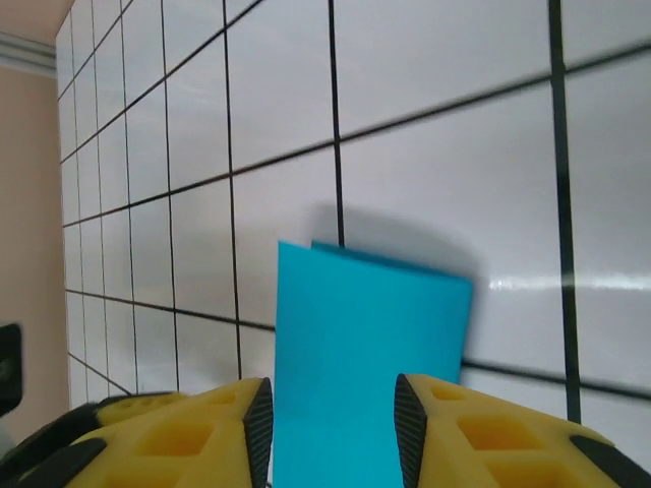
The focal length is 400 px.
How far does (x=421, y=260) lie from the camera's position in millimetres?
167

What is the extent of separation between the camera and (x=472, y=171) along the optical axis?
0.494 feet

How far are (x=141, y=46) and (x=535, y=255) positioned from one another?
15.55 inches

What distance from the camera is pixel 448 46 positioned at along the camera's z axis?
0.511 feet

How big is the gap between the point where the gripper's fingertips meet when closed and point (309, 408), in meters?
0.12

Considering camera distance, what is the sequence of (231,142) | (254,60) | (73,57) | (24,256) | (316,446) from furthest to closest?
(24,256)
(73,57)
(231,142)
(254,60)
(316,446)

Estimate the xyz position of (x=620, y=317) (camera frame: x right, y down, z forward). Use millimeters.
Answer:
(89, 21, 119)

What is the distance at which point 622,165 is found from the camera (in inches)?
4.63

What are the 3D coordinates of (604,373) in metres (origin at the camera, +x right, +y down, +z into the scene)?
(0.086, 0.039, 0.122)

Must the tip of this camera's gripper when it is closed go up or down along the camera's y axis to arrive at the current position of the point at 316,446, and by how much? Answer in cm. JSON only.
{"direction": "down", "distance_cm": 6.6}

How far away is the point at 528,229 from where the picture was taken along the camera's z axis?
13.7 centimetres

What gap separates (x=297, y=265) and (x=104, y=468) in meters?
0.14

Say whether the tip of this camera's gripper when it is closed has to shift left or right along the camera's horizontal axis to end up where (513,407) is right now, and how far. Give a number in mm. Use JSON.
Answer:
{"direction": "right", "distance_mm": 31}

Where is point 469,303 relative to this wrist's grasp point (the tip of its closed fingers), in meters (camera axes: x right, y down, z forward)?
(0.052, -0.014, 0.058)

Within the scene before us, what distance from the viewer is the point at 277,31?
23.1 cm

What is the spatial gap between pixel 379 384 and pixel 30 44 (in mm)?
782

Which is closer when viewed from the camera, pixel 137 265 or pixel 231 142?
pixel 231 142

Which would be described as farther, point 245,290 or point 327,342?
point 245,290

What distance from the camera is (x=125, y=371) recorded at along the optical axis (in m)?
0.44

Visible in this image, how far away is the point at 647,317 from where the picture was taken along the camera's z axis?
0.11m

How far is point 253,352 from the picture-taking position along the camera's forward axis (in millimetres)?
258

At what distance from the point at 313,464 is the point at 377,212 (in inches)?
5.19

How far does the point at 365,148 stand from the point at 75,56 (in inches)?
21.84

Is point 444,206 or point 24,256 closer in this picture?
point 444,206

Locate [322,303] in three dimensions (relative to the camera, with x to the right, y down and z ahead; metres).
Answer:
(-0.001, 0.026, 0.190)

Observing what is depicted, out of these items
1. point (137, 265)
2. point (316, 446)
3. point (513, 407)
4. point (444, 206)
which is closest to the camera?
point (513, 407)
